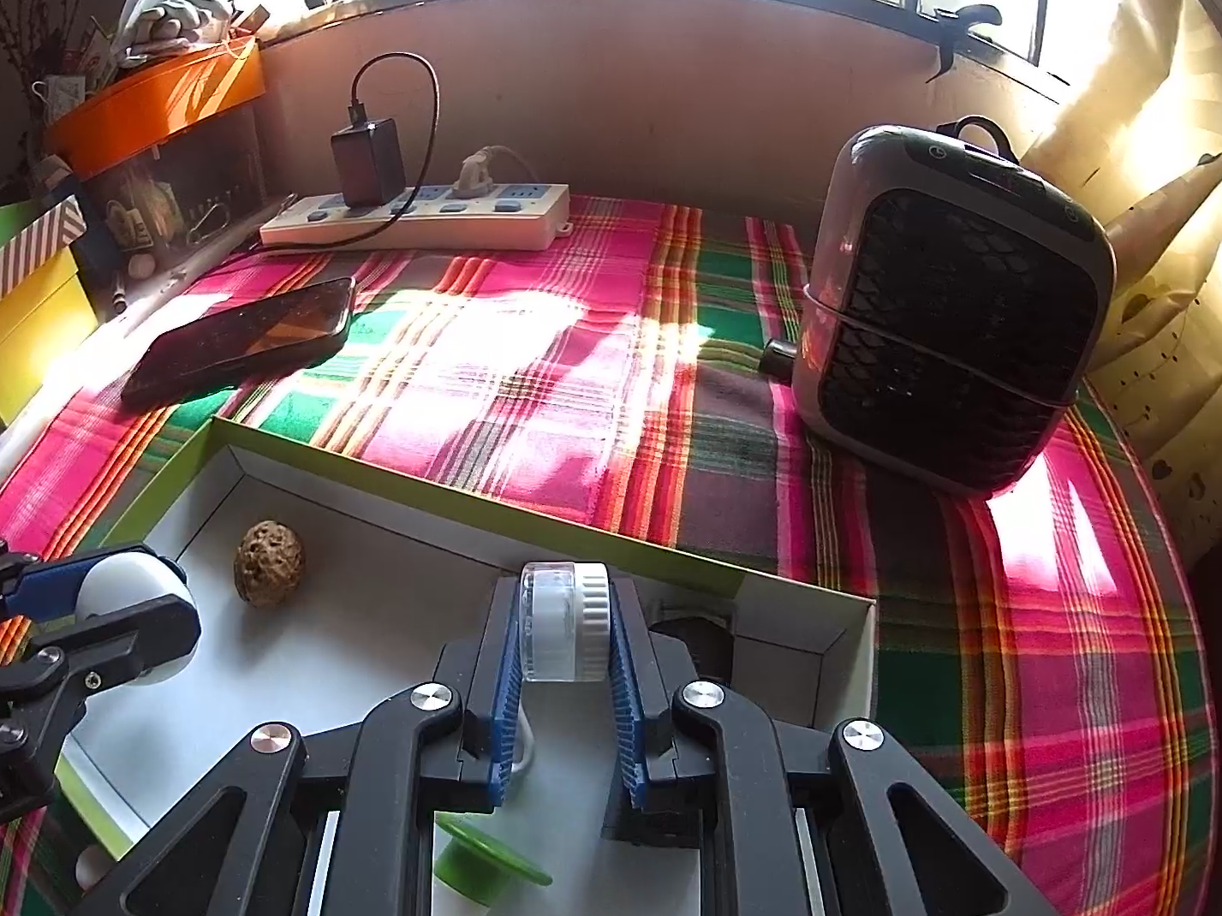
To fit around the white lid, the fingers should spread 1.9 centimeters.
Between the small heater and the white lid, the one more in the foreground is the white lid.
